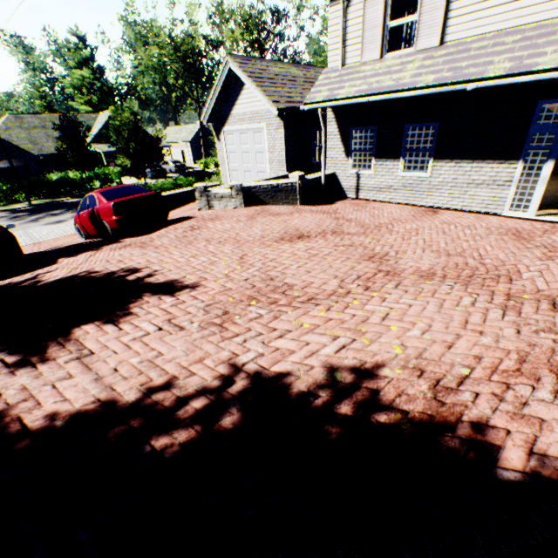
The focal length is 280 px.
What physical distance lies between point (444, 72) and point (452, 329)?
23.9ft

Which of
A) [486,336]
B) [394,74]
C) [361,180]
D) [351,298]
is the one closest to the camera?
[486,336]

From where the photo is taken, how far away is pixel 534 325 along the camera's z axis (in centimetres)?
392

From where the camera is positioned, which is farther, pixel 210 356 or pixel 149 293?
pixel 149 293

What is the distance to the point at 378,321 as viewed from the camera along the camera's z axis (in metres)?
4.07

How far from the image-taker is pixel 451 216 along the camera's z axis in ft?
28.8

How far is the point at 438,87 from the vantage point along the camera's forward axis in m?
7.34

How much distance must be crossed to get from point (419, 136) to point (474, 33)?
8.79 ft

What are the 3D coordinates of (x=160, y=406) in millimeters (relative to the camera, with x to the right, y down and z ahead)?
(-1251, 1353, 2955)

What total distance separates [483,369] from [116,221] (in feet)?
30.3

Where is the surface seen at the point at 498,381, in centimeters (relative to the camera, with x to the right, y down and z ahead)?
(241, 113, 307)

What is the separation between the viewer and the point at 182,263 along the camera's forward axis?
20.5 ft

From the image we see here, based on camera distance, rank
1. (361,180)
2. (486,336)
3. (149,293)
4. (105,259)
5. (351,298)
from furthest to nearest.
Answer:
(361,180)
(105,259)
(149,293)
(351,298)
(486,336)

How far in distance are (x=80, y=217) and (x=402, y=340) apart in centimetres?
1127

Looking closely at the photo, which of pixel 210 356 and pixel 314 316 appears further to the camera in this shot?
pixel 314 316

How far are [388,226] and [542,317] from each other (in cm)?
463

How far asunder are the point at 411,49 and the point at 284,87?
20.6ft

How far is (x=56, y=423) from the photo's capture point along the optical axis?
9.41 feet

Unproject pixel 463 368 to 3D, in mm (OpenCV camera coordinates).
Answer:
(2142, 1038, 3240)

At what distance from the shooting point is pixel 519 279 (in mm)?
5125

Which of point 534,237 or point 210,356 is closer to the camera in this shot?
point 210,356

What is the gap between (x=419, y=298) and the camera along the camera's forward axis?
4.60 meters

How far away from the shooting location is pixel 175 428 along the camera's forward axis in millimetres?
2723
